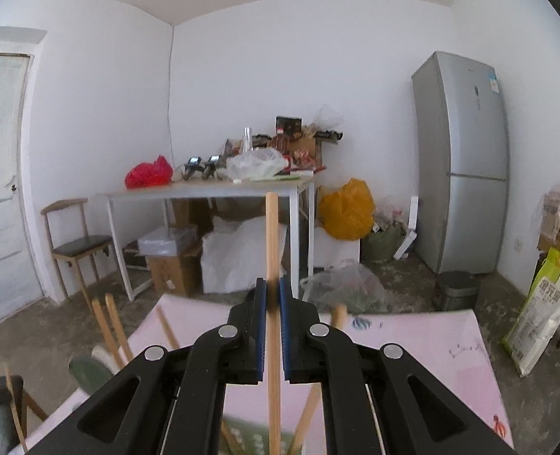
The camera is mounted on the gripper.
Check which of the surface at column 203, row 223 and the surface at column 202, row 291 is farther from the camera. Reply in plain English.

Of the pair the surface at column 203, row 223 and the surface at column 202, row 291, the one farther out is the surface at column 203, row 223.

Next: depth of the surface at column 117, row 174 minus depth of the surface at column 74, row 226. Measure in meters. Reply in plain English.

Compared with the surface at column 74, row 226, the surface at column 117, row 174 is farther from the lens by 0.40 m.

Straight-line distance, the surface at column 202, row 291 to the surface at column 178, row 222, in meters? Reply in plain English.

The actual distance between the surface at column 202, row 291 and the surface at column 178, row 222 is close to 0.66 m.

When you look at this picture and think about how far things are from the camera, which would you say is nearer, the surface at column 178, row 222 or the surface at column 262, row 259? Reply in plain English.

In the comparison between the surface at column 178, row 222 and the surface at column 262, row 259, the closer to the camera is the surface at column 262, row 259.

Would the surface at column 214, row 67 be more than 2.9 m from the camera in this shot?

No

How far apart are the surface at column 117, row 174 and the surface at column 74, row 226 in real space, point to point, in meters? Reply in plain English.

The surface at column 74, row 226 lies at a distance from the surface at column 117, row 174 of about 0.61 m.

